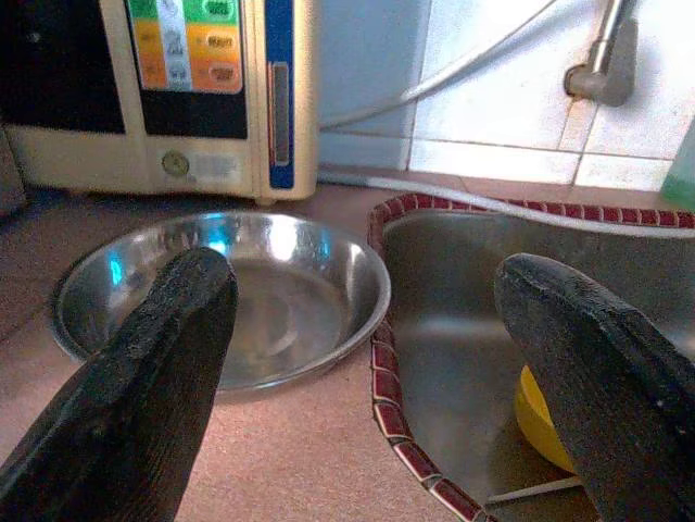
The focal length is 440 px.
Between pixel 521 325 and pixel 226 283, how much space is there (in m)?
0.062

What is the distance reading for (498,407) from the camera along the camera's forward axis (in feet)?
1.292

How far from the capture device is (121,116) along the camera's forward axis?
295mm

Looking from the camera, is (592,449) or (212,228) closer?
(592,449)

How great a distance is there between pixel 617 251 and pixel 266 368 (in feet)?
1.209

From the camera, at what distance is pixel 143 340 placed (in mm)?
67

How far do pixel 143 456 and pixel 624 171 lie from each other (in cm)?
55.1

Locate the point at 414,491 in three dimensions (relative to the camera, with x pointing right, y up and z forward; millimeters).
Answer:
(24, -87, 165)

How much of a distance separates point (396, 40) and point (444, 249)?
20.8 centimetres

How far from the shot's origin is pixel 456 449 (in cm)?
35.4

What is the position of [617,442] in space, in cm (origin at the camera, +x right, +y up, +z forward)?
(4.1, -2.8, 6.7)

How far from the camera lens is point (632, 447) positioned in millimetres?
64

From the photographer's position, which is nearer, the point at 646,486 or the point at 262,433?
the point at 646,486

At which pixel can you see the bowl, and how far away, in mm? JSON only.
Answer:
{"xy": [261, 294], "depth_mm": 263}

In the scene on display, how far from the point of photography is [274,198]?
1.112 ft

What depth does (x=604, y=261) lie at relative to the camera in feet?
1.402

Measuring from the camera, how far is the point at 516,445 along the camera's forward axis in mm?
362

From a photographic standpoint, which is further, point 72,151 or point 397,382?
point 72,151
